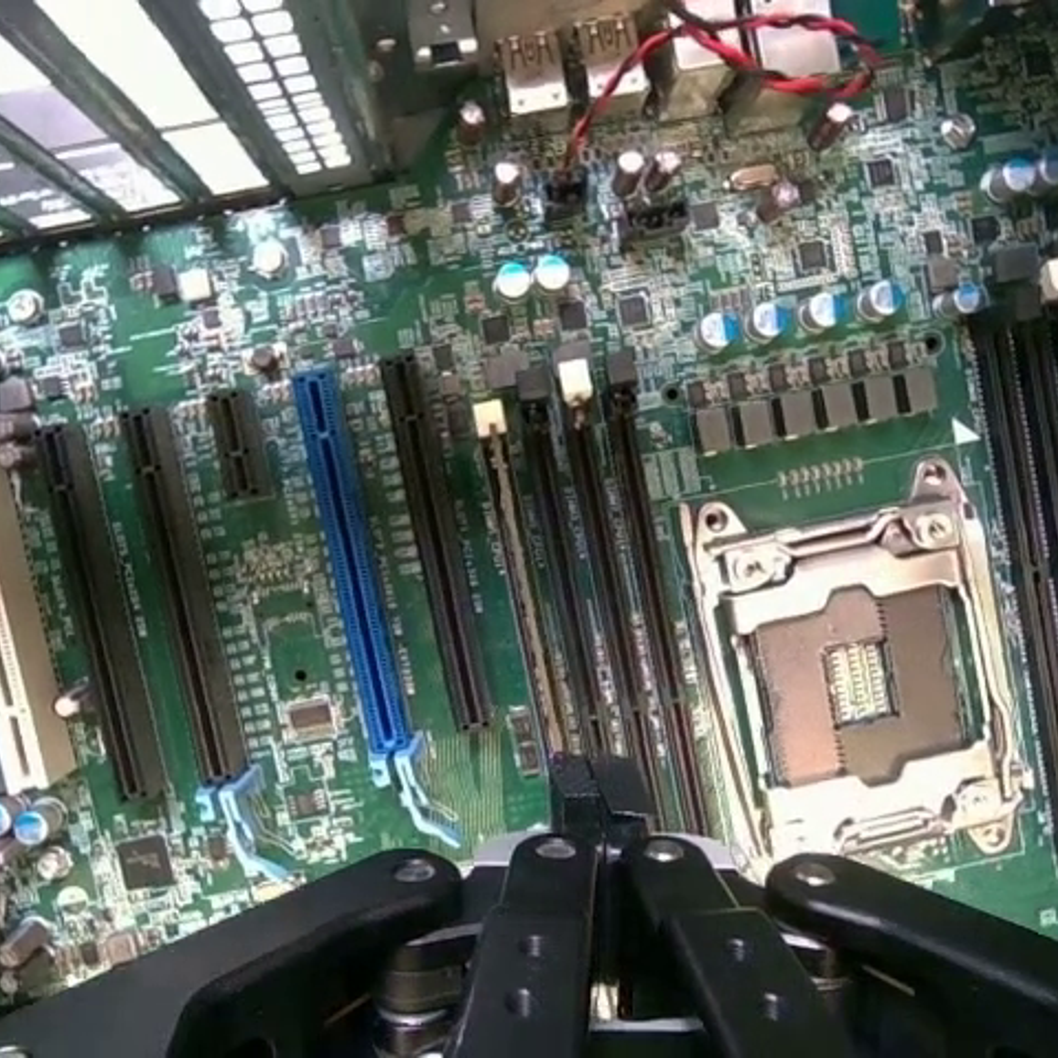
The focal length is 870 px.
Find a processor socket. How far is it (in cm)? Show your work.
Location: (856, 664)
Edge pixels: (831, 522), (890, 843)
Span in pixels = √((890 - 831)² + (843 - 522)²) = 326 px
Real span ≈ 8.2 cm
Depth = focal length · real span / span in pixels = 870 · 8.2 / 326 = 21.9 cm
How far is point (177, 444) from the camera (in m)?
0.208
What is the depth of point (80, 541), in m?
0.200
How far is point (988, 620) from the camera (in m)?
0.219
